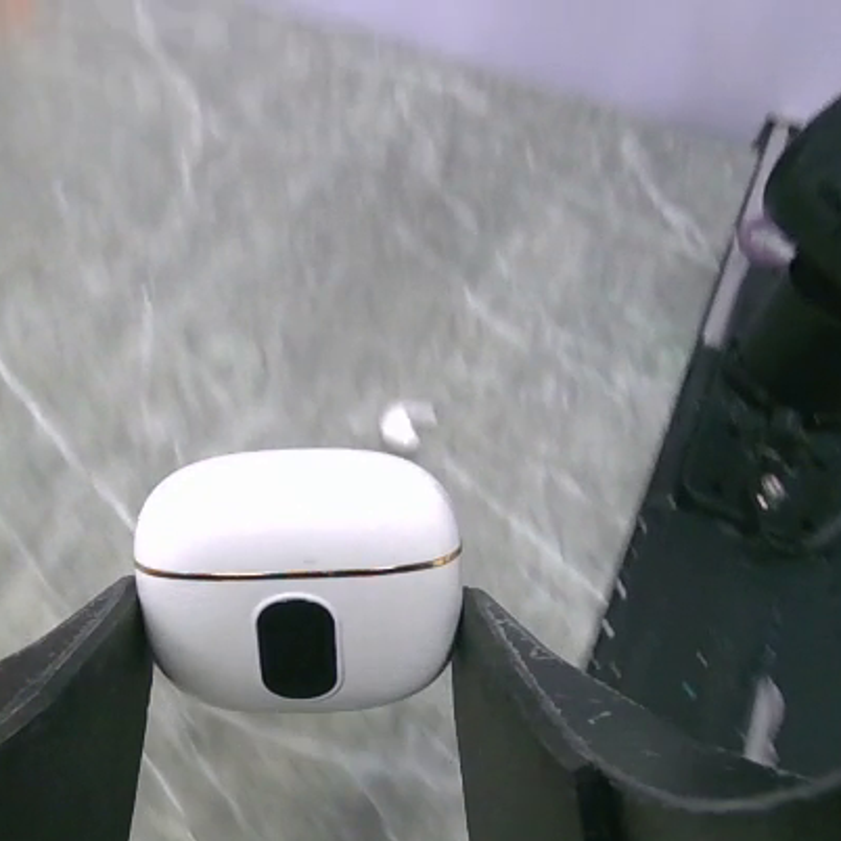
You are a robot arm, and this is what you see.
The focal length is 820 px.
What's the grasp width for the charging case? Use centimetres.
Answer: The charging case: about 5.1 cm.
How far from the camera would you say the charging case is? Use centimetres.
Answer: Roughly 12.4 cm from the viewpoint.
